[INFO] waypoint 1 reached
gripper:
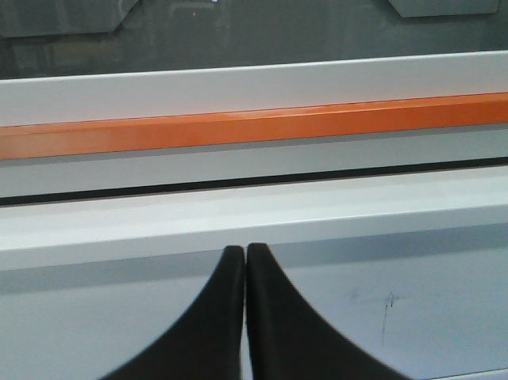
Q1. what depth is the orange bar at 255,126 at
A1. around 0.313 m

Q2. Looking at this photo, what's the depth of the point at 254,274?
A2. around 0.096 m

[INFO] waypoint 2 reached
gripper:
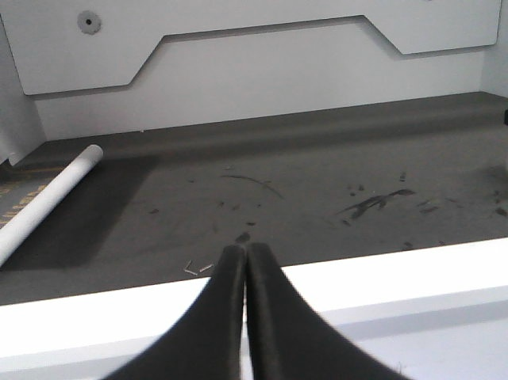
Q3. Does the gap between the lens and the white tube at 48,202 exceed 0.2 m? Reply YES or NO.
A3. YES

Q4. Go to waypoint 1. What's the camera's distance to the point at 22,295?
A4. around 0.316 m

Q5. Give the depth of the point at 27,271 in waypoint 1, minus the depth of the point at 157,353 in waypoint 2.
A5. 0.241 m

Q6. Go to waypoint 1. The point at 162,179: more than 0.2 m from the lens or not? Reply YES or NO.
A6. YES

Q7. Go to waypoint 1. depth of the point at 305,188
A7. around 0.340 m

